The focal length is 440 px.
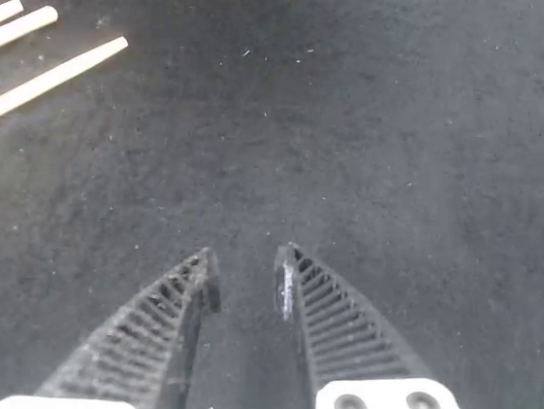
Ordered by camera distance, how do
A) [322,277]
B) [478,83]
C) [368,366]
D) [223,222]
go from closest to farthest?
[368,366] → [322,277] → [223,222] → [478,83]

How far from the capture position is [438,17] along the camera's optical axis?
195 mm

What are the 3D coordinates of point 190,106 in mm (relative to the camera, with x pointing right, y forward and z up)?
(-32, 170, 38)

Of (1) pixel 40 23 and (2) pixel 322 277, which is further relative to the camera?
(1) pixel 40 23

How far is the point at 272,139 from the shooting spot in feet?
0.56

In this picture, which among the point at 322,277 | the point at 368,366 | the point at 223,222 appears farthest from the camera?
the point at 223,222

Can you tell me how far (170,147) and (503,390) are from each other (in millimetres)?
145

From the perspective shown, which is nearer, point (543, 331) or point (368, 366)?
point (368, 366)

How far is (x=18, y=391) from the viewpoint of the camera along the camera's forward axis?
0.446ft

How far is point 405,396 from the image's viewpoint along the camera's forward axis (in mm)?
79

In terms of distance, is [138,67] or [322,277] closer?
[322,277]

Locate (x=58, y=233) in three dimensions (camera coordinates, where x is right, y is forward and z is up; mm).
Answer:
(-74, 151, -10)

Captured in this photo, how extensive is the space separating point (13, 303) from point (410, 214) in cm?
14.3

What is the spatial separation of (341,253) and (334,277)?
0.153 ft

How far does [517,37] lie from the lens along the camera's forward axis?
19.6 cm

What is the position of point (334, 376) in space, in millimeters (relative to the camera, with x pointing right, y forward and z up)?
(12, 86, -33)

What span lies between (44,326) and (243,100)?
108 millimetres

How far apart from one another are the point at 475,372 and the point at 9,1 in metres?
0.23

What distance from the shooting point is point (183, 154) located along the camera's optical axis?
0.539 feet

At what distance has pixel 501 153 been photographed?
17.9 centimetres

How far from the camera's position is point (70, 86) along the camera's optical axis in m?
0.17

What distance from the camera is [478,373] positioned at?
0.15m

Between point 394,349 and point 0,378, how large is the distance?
0.12 m
